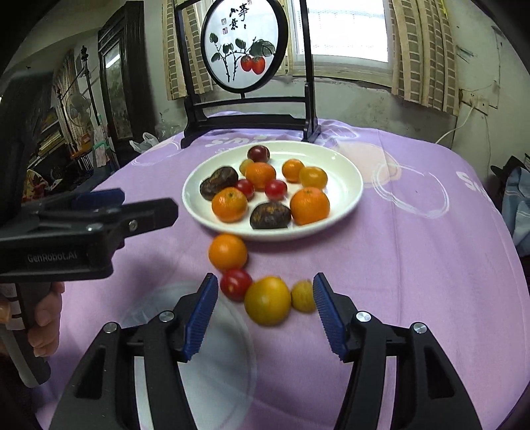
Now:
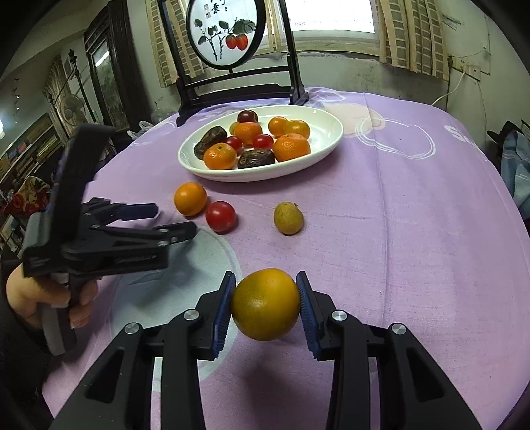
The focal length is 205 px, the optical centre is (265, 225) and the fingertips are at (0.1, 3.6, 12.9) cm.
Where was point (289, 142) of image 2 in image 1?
[309, 200]
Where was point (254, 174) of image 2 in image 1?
[269, 236]
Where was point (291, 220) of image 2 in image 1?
[310, 300]
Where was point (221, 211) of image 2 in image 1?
[238, 281]
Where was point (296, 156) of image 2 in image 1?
[315, 220]
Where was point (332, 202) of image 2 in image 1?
[348, 271]
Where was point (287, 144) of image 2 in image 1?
[307, 203]
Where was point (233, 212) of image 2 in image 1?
[250, 283]
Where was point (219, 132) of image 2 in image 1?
[230, 174]
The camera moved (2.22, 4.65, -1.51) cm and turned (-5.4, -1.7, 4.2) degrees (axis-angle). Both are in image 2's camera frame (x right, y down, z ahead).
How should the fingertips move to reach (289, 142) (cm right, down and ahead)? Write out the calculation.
Match in image 1: (309, 200)
Lens distortion: too large to triangulate
Estimated depth ≈ 22.2 cm
Right of the camera ≈ 2.7 cm
Down from the camera ≈ -9.6 cm
From the fingertips = (right, down, depth) - fingertips = (2.7, -9.6, 22.2) - (0.1, 3.6, 12.9) = (2.6, -13.2, 9.3) cm
Between the fingers? no
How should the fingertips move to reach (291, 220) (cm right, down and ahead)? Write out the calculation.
Match in image 1: (310, 300)
Lens distortion: small
Corrected for the turn = (310, 300) rotated by (5.4, 1.7, -4.2) degrees = (320, 276)
Shift in y = 276 - 220 = 56 px
Pixels from centre = 276 - 225 = 51 px
Depth = (focal length * move down - pixels from centre * move ahead) / shift = (205 * 4.65 - 51 * (-1.51)) / 56 = (953.25 - (-77.01)) / 56 = 1030.26 / 56 = 18.4 cm
Right of the camera = (x - centre x) * depth / focal length = (291 - 265) * 18.4 / 205 = 2.3 cm
Down from the camera = (y - centre y) * depth / focal length = (220 - 225) * 18.4 / 205 = -0.4 cm
From the fingertips = (right, down, depth) - fingertips = (2.3, -0.4, 18.4) - (0.1, 3.6, 12.9) = (2.2, -4.0, 5.5) cm
Between the fingers? no
